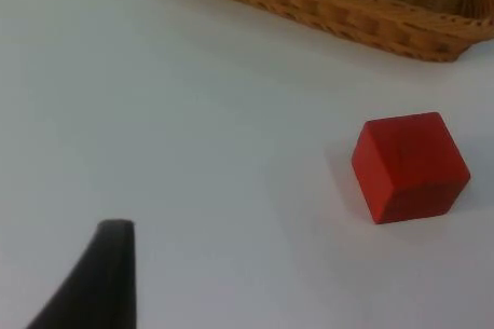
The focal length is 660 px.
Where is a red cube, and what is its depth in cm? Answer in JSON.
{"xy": [408, 167], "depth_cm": 40.0}
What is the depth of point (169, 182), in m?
0.453
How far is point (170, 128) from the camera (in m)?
0.482
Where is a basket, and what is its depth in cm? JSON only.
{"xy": [311, 5], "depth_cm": 51.3}
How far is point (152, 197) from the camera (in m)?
0.446
